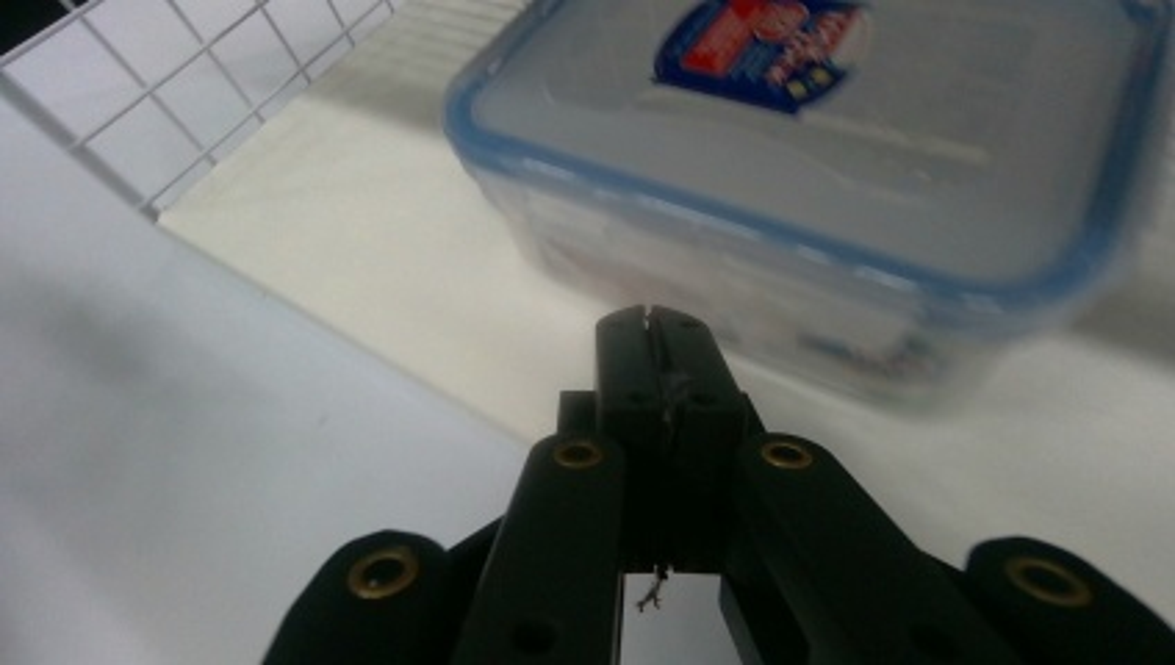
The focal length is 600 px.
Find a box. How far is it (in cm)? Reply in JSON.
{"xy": [843, 173], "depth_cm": 9.9}
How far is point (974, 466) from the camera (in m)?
0.121
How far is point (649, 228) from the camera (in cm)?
11.2
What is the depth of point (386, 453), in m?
0.161
